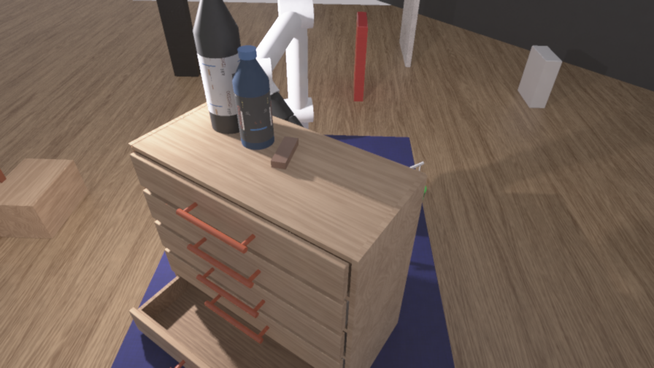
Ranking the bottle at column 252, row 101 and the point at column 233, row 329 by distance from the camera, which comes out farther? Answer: The point at column 233, row 329.
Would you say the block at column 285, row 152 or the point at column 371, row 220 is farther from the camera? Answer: The block at column 285, row 152.
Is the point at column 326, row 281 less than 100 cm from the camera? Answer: Yep.
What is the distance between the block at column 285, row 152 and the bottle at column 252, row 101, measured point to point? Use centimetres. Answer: 10.3 cm.
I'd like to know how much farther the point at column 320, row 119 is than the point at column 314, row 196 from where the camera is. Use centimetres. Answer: 226.6 cm.
